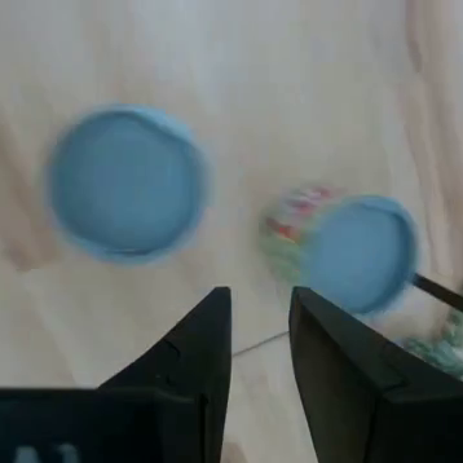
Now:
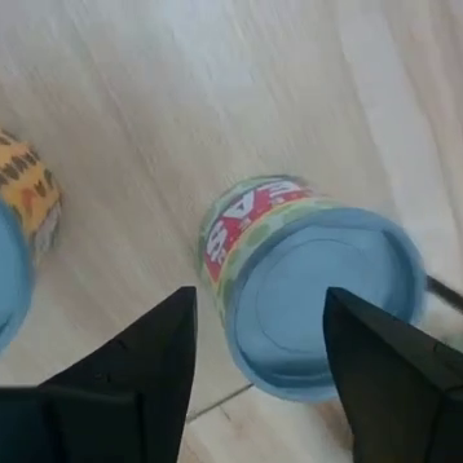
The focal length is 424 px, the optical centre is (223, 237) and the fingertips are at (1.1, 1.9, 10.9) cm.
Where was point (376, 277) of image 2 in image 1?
[386, 253]
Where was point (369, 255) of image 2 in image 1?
[383, 235]
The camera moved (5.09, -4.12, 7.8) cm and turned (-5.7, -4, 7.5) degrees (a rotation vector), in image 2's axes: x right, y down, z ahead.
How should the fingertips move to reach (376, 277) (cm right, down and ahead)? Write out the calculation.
Match in image 1: (386, 253)
Lens distortion: small
Without the rotation = (386, 253) rotated by (5.7, 4, -7.5) degrees = (420, 187)
Shift in y = 187 - 277 = -90 px
Pixels from centre = 187 - 237 = -50 px
Depth = (focal length * move down - pixels from centre * move ahead) / shift = (424 * (-4.12) - (-50) * 7.8) / (-90) = (-1746.88 - (-390)) / (-90) = -1356.88 / (-90) = 15.1 cm
Right of the camera = (x - centre x) * depth / focal length = (376 - 223) * 15.1 / 424 = 5.4 cm
Down from the camera = (y - centre y) * depth / focal length = (277 - 237) * 15.1 / 424 = 1.4 cm
Offset = (right, down, depth) - fingertips = (5.4, 1.4, 15.1) - (1.1, 1.9, 10.9) = (4.3, -0.5, 4.2) cm
Between the fingers? no
